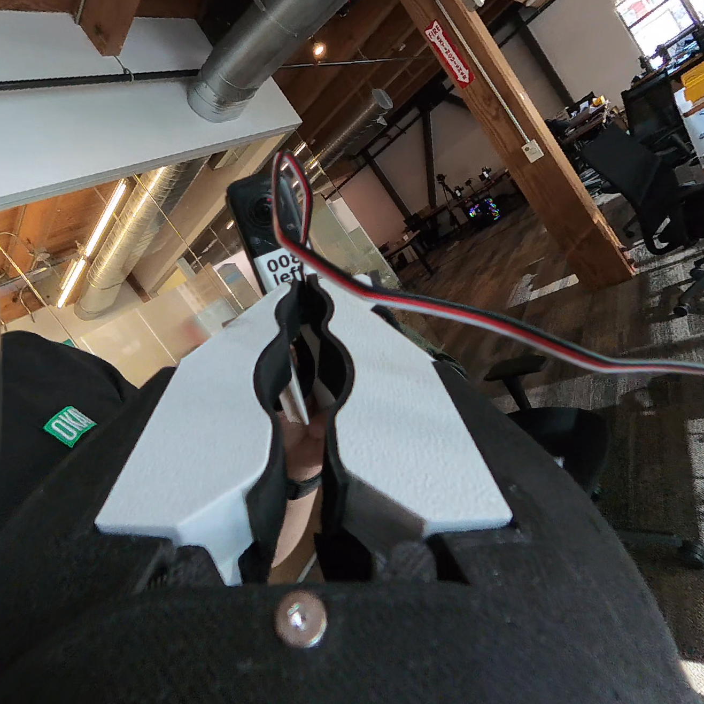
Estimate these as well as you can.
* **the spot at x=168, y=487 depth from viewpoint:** 7 centimeters.
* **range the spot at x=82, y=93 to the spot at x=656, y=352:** 334 centimeters.
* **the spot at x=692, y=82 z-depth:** 285 centimeters.
